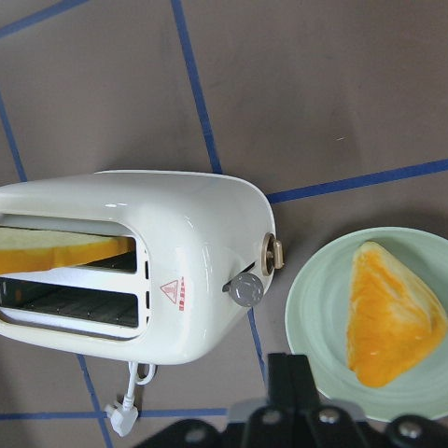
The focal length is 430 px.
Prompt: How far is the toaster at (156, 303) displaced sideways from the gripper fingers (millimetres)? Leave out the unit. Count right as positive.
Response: -79

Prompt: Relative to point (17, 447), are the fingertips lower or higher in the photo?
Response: higher

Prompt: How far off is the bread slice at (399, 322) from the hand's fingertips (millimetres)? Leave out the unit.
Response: 241

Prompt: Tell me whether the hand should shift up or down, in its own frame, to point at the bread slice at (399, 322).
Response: down

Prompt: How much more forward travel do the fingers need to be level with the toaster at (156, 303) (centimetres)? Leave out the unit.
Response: 13.9

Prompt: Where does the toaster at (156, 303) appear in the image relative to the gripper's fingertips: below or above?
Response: above

